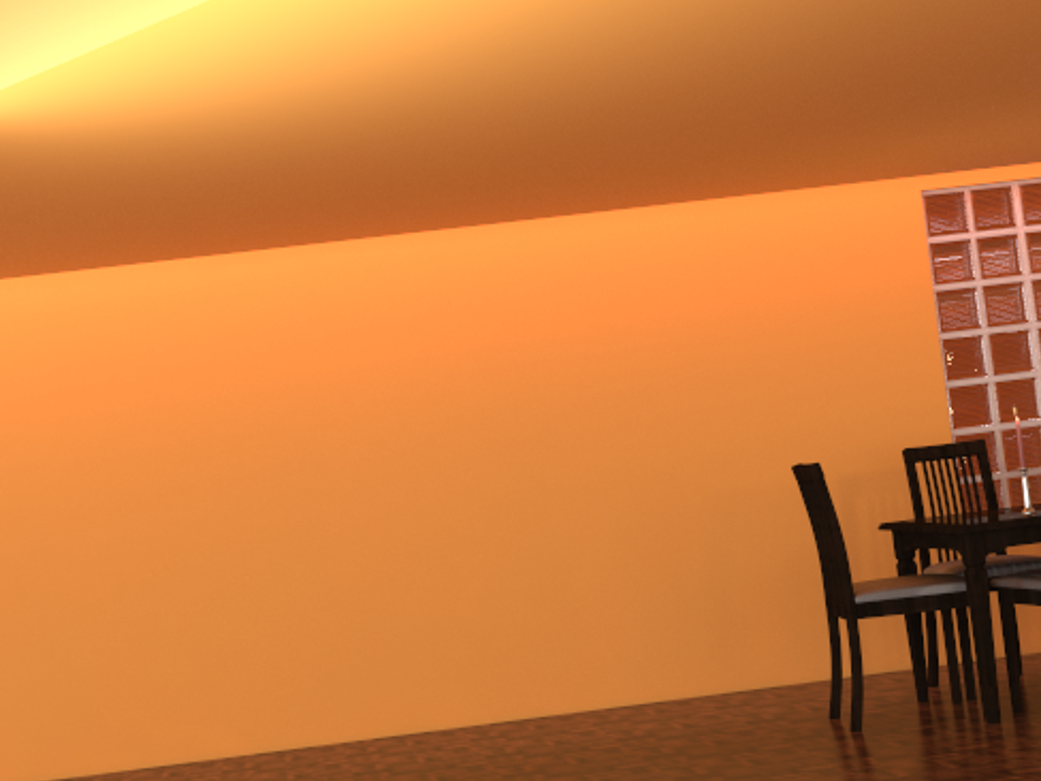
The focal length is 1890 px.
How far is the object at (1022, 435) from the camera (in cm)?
568.1
